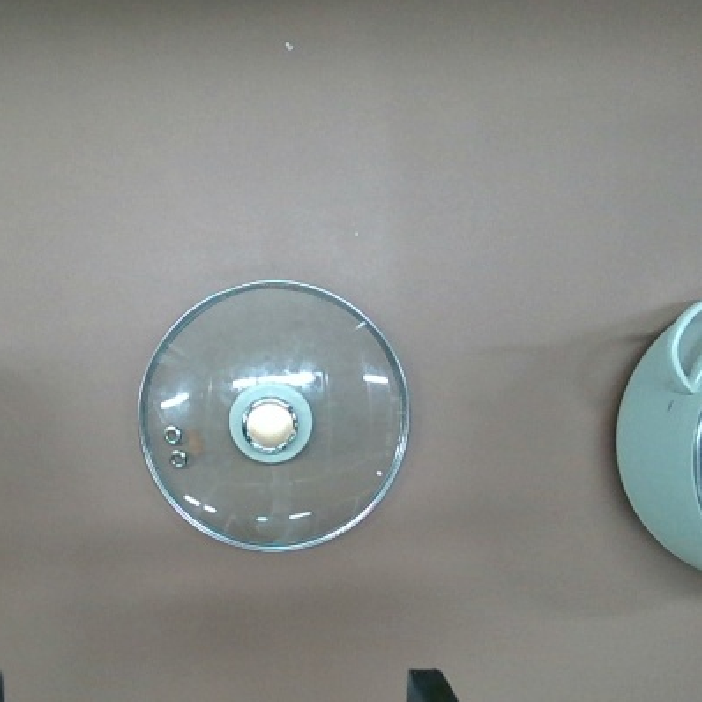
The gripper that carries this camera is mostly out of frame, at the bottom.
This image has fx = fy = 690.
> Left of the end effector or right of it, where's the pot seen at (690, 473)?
right
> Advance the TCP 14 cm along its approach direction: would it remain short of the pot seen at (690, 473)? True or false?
true
